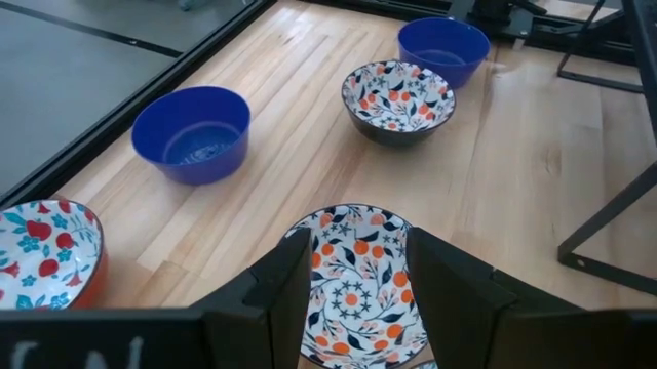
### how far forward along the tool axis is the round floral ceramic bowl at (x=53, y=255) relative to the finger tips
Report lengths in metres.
The round floral ceramic bowl at (x=53, y=255): 0.148 metres.

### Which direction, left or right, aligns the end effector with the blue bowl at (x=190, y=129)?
Left for the blue bowl at (x=190, y=129).

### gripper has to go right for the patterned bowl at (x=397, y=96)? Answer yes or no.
yes

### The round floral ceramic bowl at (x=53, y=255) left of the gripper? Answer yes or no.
yes

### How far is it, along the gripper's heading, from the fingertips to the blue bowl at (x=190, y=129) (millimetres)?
Looks like 293 millimetres.

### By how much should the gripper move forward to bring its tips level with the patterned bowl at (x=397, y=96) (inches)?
12.4 inches along the approach axis.

